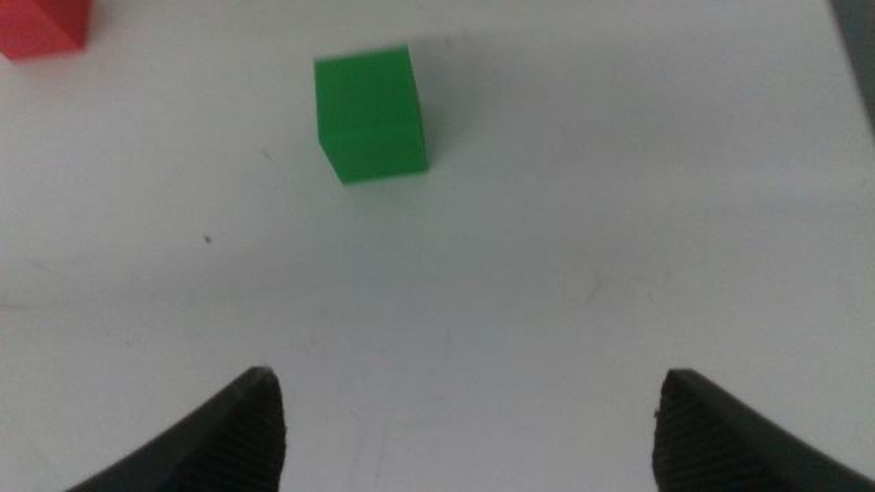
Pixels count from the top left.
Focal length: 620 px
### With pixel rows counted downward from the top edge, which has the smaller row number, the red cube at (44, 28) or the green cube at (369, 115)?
The red cube

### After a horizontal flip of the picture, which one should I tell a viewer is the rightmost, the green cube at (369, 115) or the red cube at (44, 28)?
The red cube

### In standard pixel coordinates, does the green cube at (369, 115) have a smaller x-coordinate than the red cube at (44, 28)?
No

